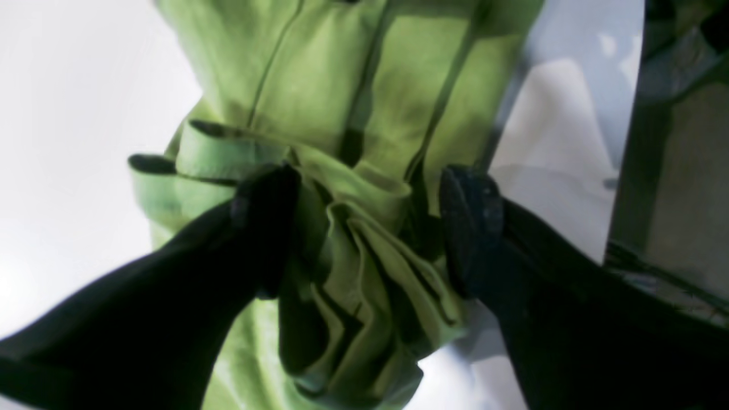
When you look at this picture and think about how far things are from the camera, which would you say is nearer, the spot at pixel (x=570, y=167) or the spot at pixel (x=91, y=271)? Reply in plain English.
Weighing the spot at pixel (x=570, y=167) against the spot at pixel (x=91, y=271) for camera distance, the nearer is the spot at pixel (x=570, y=167).

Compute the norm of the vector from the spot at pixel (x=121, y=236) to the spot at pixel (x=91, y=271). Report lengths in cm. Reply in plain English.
Between the spot at pixel (x=121, y=236) and the spot at pixel (x=91, y=271), the distance is 3.1 cm.

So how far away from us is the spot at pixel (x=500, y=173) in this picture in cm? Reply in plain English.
The range from the camera to the spot at pixel (x=500, y=173) is 15.0 cm.

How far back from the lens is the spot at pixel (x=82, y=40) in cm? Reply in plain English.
From the viewpoint of this photo, the spot at pixel (x=82, y=40) is 18.4 cm away.

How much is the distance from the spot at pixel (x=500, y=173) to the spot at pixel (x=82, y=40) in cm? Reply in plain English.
Measured in 3D, the distance from the spot at pixel (x=500, y=173) to the spot at pixel (x=82, y=40) is 25.5 cm.

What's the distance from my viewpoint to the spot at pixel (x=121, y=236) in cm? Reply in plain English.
From where the picture was taken, the spot at pixel (x=121, y=236) is about 18.1 cm away.

